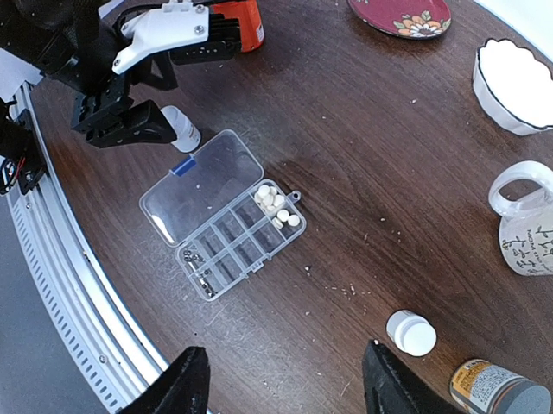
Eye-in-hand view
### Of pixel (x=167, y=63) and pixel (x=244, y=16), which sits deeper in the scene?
pixel (x=244, y=16)

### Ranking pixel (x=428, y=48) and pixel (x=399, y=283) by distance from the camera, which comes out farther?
pixel (x=428, y=48)

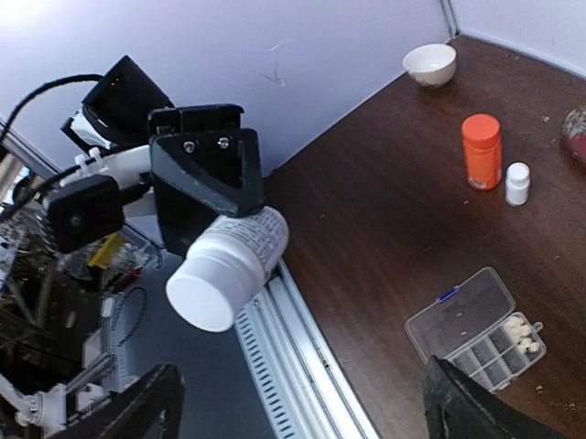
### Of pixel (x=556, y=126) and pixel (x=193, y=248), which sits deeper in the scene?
pixel (x=556, y=126)

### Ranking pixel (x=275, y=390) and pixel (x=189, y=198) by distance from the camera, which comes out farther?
pixel (x=275, y=390)

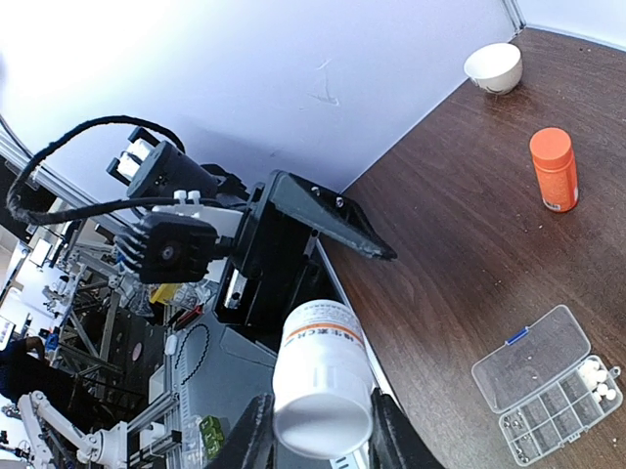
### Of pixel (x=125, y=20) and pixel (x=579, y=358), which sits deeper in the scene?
pixel (x=125, y=20)

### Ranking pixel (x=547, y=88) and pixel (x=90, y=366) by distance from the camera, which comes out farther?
pixel (x=90, y=366)

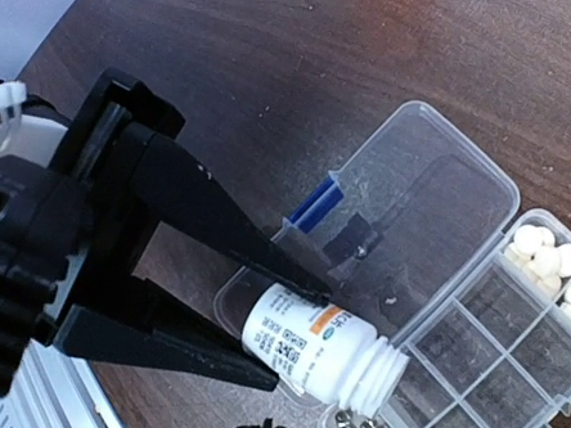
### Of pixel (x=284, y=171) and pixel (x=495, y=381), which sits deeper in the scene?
pixel (x=284, y=171)

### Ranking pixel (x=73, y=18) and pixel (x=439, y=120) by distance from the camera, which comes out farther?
pixel (x=73, y=18)

